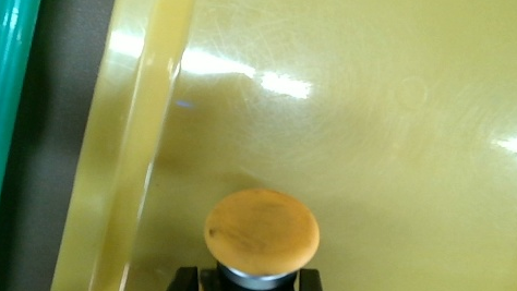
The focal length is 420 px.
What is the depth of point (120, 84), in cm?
15.0
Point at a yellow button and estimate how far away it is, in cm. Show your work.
Position in the image: (262, 232)
Opposite edges: (204, 232), (317, 232)
Apparent size = 317 - 204 = 113 px
Physical size ~ 3.9 cm
Distance = focal length * physical size / apparent size = 420 * 3.9 / 113 = 14.5 cm
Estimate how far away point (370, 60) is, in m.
0.194
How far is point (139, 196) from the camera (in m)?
0.178
